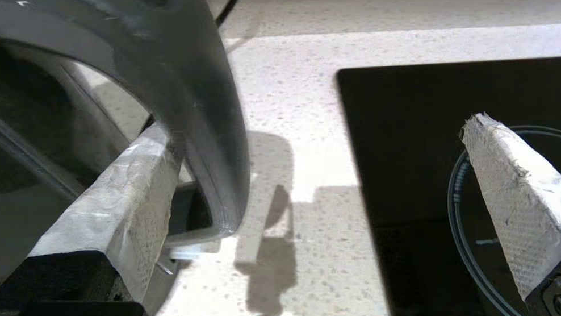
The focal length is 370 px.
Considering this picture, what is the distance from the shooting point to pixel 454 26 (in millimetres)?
395

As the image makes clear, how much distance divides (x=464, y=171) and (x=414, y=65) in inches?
4.76

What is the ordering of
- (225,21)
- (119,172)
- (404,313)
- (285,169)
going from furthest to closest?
(225,21)
(285,169)
(404,313)
(119,172)

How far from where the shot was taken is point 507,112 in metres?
0.340

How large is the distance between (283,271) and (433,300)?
10.7 centimetres

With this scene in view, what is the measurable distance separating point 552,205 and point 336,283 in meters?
0.198

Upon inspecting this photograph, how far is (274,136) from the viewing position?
1.057ft

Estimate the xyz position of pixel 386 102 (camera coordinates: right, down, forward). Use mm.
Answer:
(100, -52, 340)

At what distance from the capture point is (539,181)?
0.091 meters

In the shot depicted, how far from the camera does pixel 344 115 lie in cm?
33.2

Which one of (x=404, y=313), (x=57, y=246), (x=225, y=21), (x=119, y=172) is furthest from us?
(x=225, y=21)

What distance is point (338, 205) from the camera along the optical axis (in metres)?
0.293

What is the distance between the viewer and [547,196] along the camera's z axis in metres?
0.086

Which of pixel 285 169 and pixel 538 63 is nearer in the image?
pixel 285 169

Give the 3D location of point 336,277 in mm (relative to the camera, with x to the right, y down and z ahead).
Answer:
(41, 86, 266)

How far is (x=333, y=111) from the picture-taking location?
337mm

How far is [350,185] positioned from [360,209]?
0.071 ft

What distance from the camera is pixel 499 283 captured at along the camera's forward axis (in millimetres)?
263

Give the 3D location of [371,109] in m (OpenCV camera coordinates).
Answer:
(0.083, -0.044, 0.335)

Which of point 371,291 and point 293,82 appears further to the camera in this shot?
point 293,82

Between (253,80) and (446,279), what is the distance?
23.4 cm

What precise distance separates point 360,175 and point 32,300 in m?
0.258

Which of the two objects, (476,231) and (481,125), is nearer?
(481,125)
